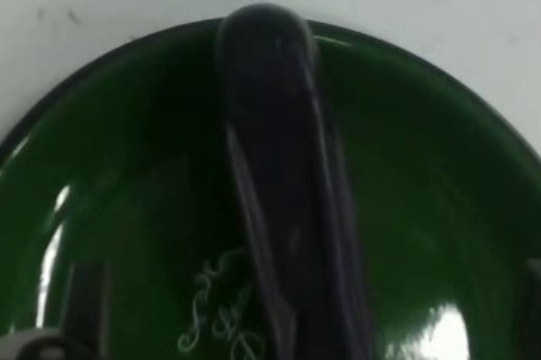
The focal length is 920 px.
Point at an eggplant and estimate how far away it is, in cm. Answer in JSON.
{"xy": [284, 190], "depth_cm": 29.6}
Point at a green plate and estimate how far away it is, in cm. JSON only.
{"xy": [117, 204], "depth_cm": 33.7}
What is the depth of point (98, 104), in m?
0.34
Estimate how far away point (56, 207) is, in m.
0.33
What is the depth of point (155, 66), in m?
0.34
